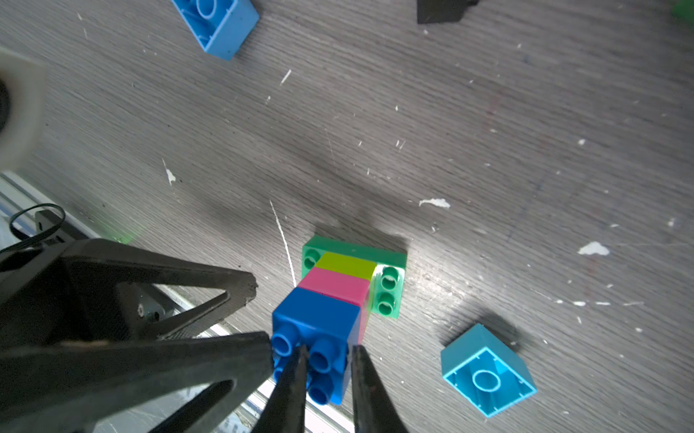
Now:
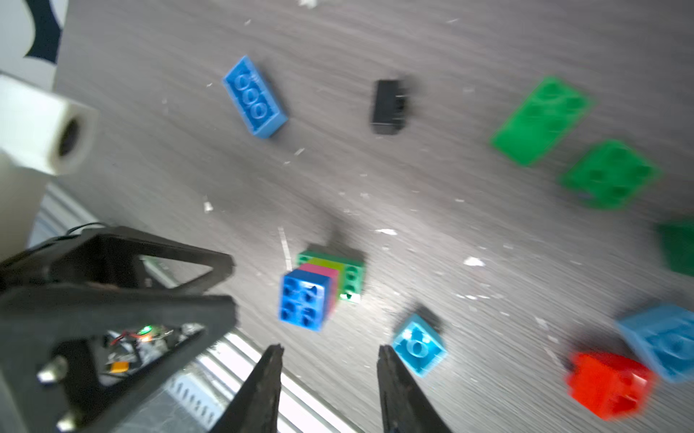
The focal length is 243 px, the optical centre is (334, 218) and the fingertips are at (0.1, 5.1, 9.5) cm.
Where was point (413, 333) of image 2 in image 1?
[481, 358]
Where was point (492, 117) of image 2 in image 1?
out of view
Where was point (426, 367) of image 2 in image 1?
[498, 405]
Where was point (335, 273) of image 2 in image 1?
[366, 288]
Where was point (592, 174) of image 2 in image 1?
out of view
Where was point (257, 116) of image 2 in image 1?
[206, 13]
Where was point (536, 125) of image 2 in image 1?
out of view
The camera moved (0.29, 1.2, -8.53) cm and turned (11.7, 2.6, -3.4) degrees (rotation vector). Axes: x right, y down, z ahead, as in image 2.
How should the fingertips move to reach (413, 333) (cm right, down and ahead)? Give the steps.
Match in image 1: (481, 358)
Lens distortion: small
Without the rotation = (481, 358) rotated by (-11.7, -2.6, 3.4) degrees = (477, 439)
Disparity in y = 439 - 333 = 106 px
Pixels from centre = 439 - 218 = 221 px
Depth = (focal length × move down - pixels from centre × move ahead) / disparity = (243 × 1.2 - 221 × (-8.53)) / 106 = (291.6 - (-1885.13)) / 106 = 2176.73 / 106 = 20.5 cm
Right of the camera ≈ 6.7 cm
Down from the camera ≈ 9.1 cm
Offset = (right, down, depth) - fingertips = (6.7, 9.1, 20.5) - (0.1, 5.1, 9.5) = (6.6, 4.0, 11.0) cm
If I closed now, would that point be between the fingertips? no
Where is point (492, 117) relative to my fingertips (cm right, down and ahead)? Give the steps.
Match in image 1: out of view, so can't triangulate
Depth ≈ 19.2 cm
Right of the camera ≈ 12.5 cm
Down from the camera ≈ -7.5 cm
Offset = (right, down, depth) - fingertips = (12.5, -7.5, 19.2) - (0.1, 5.1, 9.5) = (12.4, -12.6, 9.7) cm
If I closed now, would that point be between the fingertips? no
